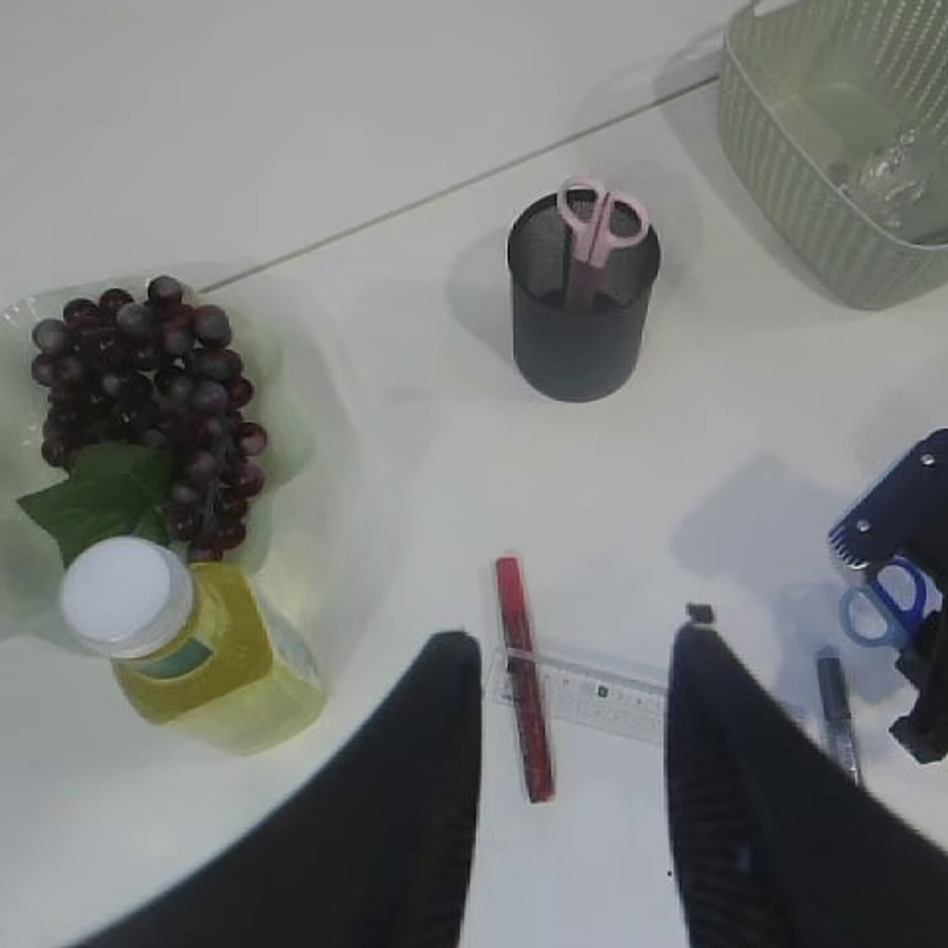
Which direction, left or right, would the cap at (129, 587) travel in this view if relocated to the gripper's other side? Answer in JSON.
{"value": "right"}
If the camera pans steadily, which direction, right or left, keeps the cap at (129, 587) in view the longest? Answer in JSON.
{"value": "left"}
